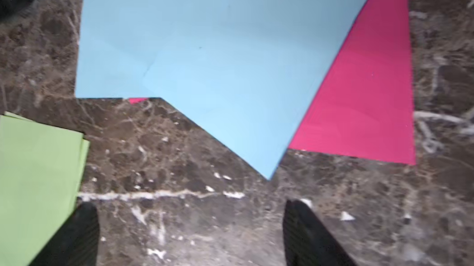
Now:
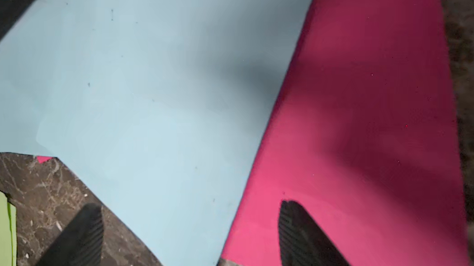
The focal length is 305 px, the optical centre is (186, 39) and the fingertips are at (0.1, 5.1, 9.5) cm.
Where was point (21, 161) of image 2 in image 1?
[107, 104]
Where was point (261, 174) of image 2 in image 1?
[320, 98]
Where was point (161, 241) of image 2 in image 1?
[242, 142]
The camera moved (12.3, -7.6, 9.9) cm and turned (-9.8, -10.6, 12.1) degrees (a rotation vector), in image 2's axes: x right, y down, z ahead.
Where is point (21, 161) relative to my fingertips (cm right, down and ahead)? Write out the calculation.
Same point in image 1: (107, 104)
Lens distortion: small
Corrected for the turn = (107, 104) rotated by (9.8, 10.6, -12.1) degrees = (175, 59)
Parallax in x = 175 − 21 = 154 px
Pixels from centre = 175 − 186 = -11 px
Depth = (focal length × move right − pixels from centre × move ahead) / parallax = (305 × 12.3 − (-11) × 9.9) / 154 = (3751.5 − (-108.9)) / 154 = 3860.4 / 154 = 25.1 cm
Right of the camera ≈ -13.6 cm
Down from the camera ≈ 9.4 cm
Offset = (right, down, depth) − fingertips = (-13.6, 9.4, 25.1) − (0.1, 5.1, 9.5) = (-13.7, 4.3, 15.6) cm
Would closing now pinch that exact spot? no
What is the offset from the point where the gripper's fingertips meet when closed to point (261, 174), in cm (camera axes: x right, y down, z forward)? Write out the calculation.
Same point in image 1: (320, 98)
Lens distortion: small
Corrected for the turn = (320, 98) rotated by (9.8, 10.6, -12.1) degrees = (397, 10)
Parallax in y = 10 − 174 = -164 px
Pixels from centre = 10 − 39 = -29 px
Depth = (focal length × move down − pixels from centre × move ahead) / parallax = (305 × (-7.6) − (-29) × 9.9) / (-164) = (-2318 − (-287.1)) / (-164) = -2030.9 / (-164) = 12.4 cm
Right of the camera ≈ 3.1 cm
Down from the camera ≈ 5.1 cm
Offset = (right, down, depth) − fingertips = (3.1, 5.1, 12.4) − (0.1, 5.1, 9.5) = (3.0, 0.0, 2.9) cm
Would closing now pinch that exact spot? no
